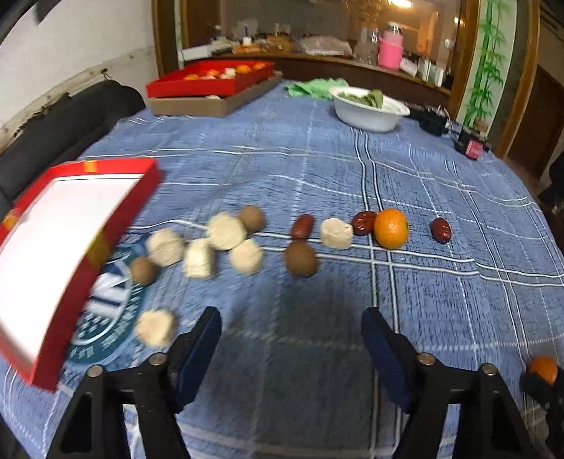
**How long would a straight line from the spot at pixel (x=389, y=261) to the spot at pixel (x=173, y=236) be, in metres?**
0.171

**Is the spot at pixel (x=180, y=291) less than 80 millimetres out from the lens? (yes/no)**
no

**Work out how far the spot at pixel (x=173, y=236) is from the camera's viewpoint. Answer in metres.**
0.165

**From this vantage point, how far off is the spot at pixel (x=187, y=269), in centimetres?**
14.7

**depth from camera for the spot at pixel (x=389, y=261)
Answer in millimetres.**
176

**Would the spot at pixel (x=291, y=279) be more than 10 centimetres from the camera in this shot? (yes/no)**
yes

